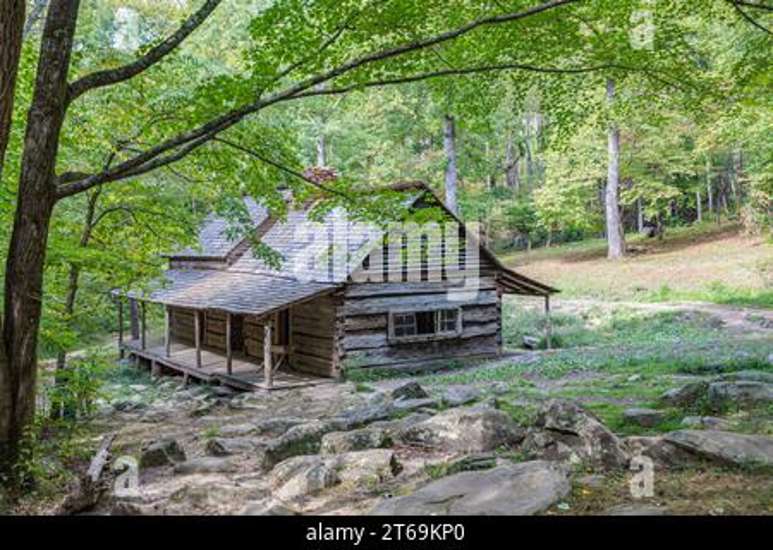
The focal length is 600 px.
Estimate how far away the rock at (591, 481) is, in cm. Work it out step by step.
Edges: (575, 481), (604, 481)
True size ≈ 23.3 cm
Size in the image = 604 - 575 = 29 px
Depth = focal length · true size / size in the image = 600 · 23.3 / 29 = 482.1 cm
